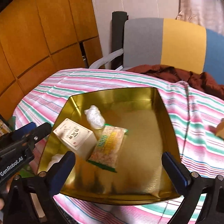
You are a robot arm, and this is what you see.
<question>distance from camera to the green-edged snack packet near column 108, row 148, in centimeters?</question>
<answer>approximately 20.3 centimeters</answer>
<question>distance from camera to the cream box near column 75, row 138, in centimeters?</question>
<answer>approximately 19.9 centimeters</answer>
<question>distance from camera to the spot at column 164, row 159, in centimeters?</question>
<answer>approximately 9.4 centimeters</answer>
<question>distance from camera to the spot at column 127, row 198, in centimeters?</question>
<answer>approximately 14.4 centimeters</answer>
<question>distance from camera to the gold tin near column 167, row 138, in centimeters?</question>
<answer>approximately 20.7 centimeters</answer>
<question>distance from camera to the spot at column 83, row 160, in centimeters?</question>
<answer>approximately 21.8 centimeters</answer>
